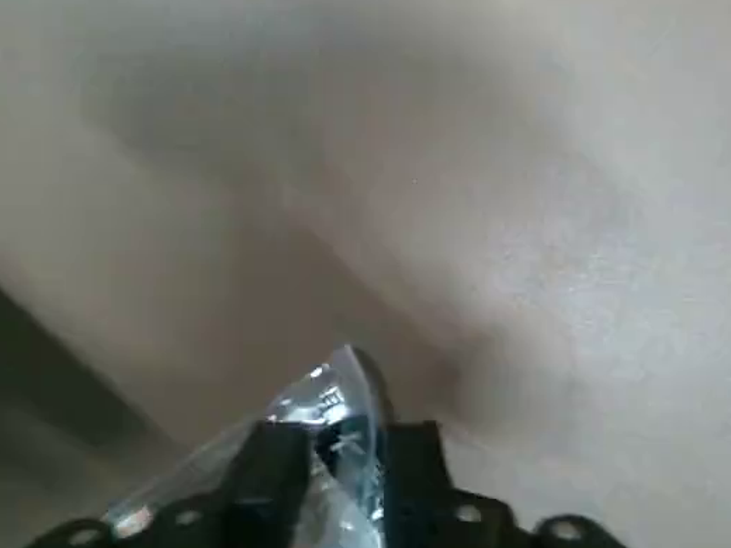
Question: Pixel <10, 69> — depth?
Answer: Depth: 15.4 centimeters.

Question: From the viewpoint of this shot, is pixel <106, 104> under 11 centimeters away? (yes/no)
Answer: No

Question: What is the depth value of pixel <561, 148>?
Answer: Around 14.3 centimeters.

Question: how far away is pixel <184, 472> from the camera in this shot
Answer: 18.0 centimeters from the camera.

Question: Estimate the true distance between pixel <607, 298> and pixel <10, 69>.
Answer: 17.9 centimeters or so.

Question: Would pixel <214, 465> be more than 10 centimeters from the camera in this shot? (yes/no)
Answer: Yes

